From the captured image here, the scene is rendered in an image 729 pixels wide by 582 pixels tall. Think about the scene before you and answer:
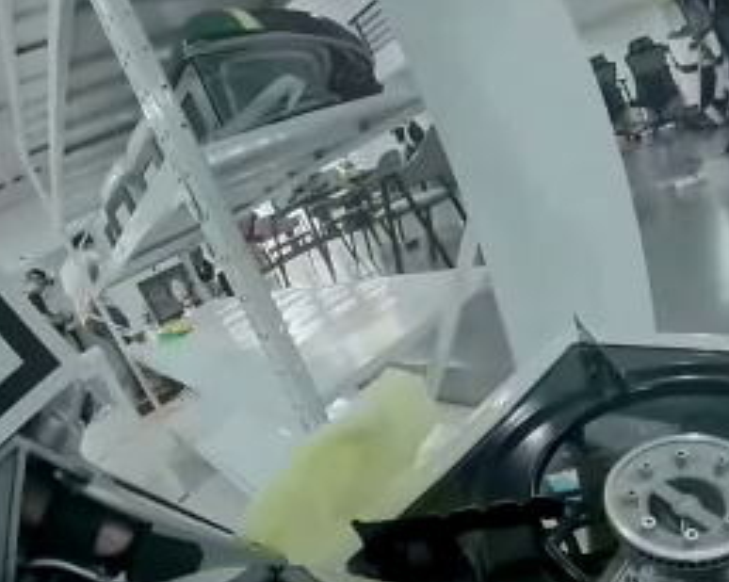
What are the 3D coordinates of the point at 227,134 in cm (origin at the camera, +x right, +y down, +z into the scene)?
(-19.5, -23.8, 60.6)

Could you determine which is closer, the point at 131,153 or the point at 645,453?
the point at 645,453

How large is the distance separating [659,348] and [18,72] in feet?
6.34

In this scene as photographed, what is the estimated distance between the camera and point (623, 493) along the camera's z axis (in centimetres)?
16.0

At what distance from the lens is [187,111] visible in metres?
0.72

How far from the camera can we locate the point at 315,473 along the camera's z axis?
0.20 m

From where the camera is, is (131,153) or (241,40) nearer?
(241,40)

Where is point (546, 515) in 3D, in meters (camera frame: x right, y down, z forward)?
(0.075, 0.085, 0.152)

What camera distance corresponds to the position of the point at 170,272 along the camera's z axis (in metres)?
2.44

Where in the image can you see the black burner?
[704,493]

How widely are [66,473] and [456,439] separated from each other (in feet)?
0.67

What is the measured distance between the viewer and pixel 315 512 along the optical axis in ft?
0.62

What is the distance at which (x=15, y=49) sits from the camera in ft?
3.59

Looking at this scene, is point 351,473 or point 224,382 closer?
point 351,473

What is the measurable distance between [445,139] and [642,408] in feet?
2.17

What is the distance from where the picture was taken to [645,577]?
12.0 centimetres

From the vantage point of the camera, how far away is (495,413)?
25.0 cm

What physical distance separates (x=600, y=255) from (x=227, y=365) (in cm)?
88.3
